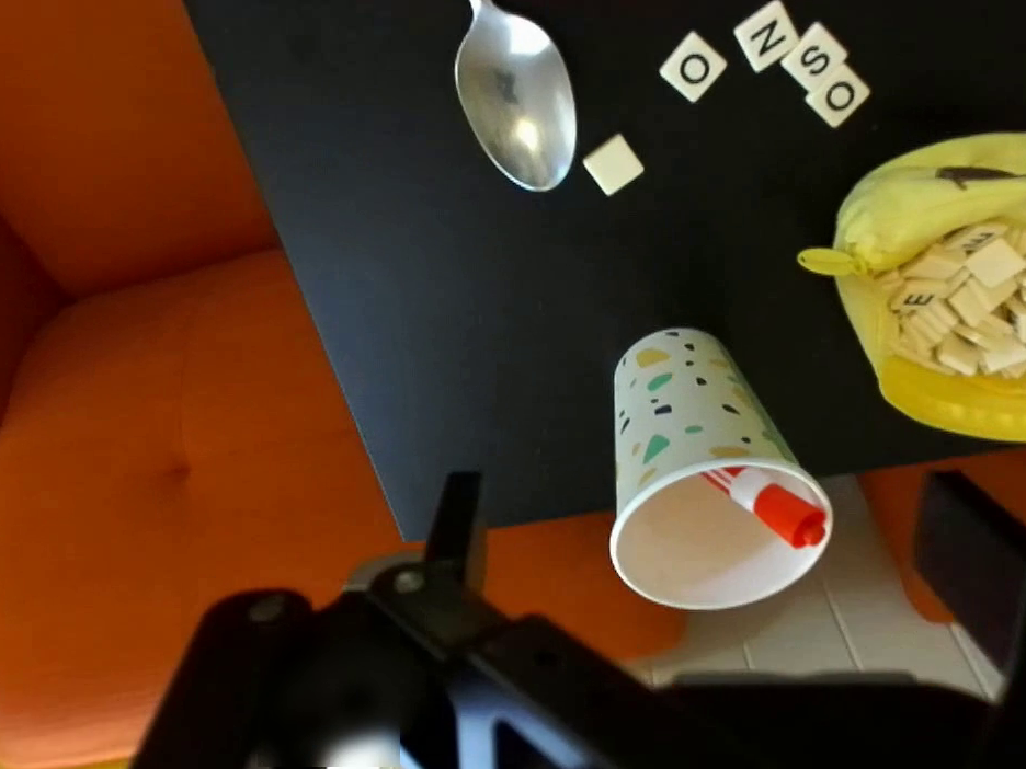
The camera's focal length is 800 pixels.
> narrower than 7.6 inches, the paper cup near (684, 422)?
Yes
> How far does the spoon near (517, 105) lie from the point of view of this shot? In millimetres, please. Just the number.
304
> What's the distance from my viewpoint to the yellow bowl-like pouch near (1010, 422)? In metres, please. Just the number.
0.379
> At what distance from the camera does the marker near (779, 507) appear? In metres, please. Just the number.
0.309
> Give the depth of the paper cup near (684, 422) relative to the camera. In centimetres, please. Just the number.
31.2
